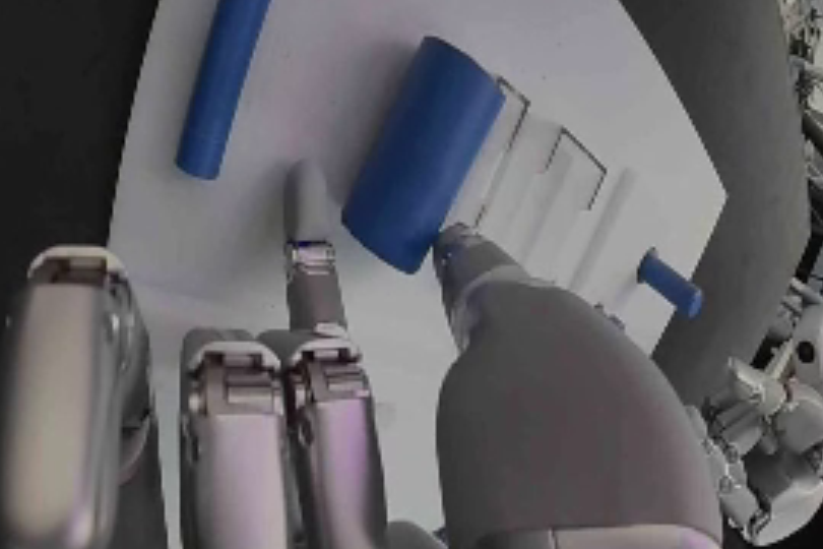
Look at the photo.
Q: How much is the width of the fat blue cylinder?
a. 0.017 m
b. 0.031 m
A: b. 0.031 m
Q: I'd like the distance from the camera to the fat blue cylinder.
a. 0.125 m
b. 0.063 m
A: a. 0.125 m
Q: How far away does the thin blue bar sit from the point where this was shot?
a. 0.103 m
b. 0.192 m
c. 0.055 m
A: a. 0.103 m
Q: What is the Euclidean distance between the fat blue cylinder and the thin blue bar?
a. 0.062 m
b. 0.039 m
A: a. 0.062 m
